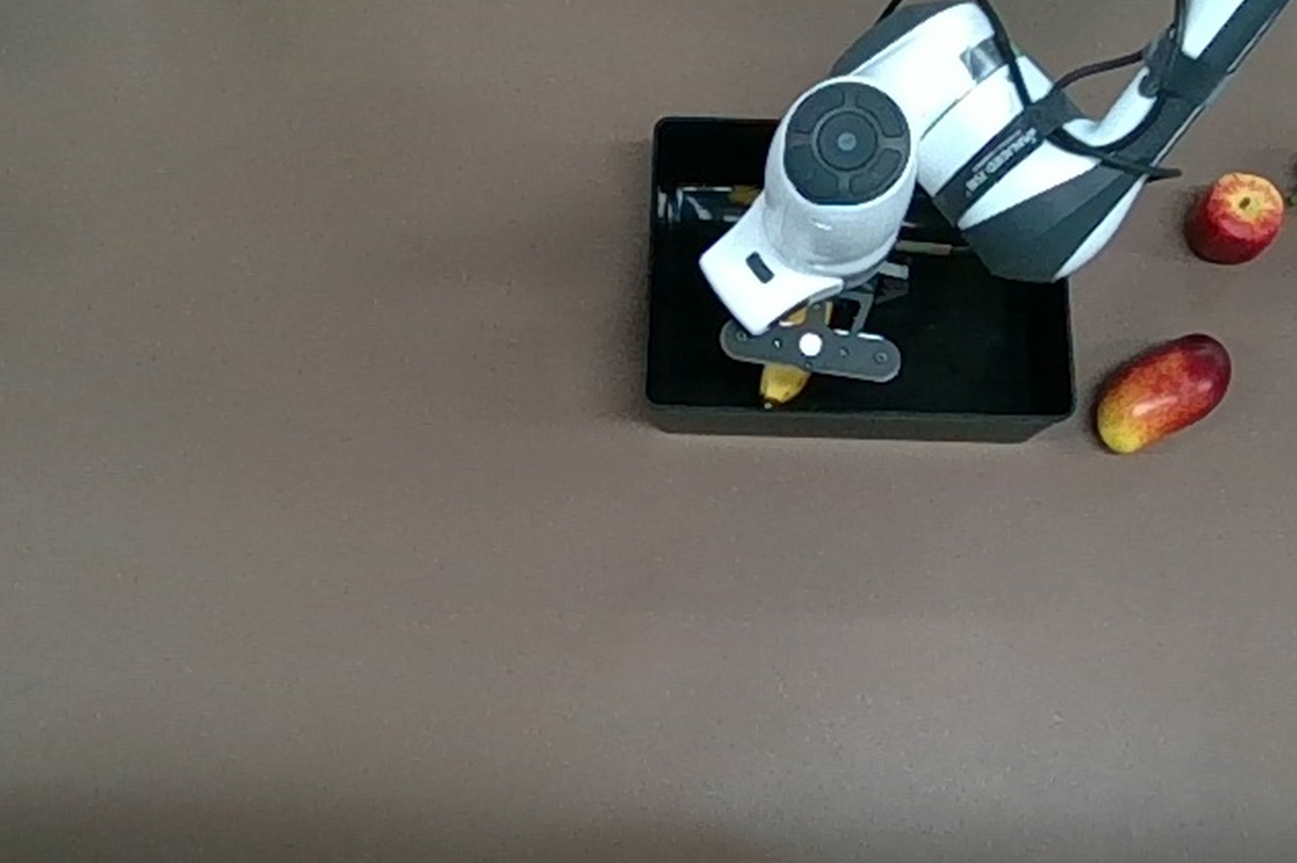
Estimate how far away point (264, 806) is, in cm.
99.6
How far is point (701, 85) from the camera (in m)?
1.195
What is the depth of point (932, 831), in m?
0.994
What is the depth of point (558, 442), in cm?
108.8
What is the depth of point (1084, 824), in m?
0.994
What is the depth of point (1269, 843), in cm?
98.9
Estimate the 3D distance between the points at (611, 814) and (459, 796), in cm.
11.5
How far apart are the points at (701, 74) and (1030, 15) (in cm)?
30.6
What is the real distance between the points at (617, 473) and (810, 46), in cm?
42.8
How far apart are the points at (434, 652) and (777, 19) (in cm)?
62.8
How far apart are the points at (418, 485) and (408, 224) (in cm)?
23.0
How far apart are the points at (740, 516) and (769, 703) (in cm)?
14.6
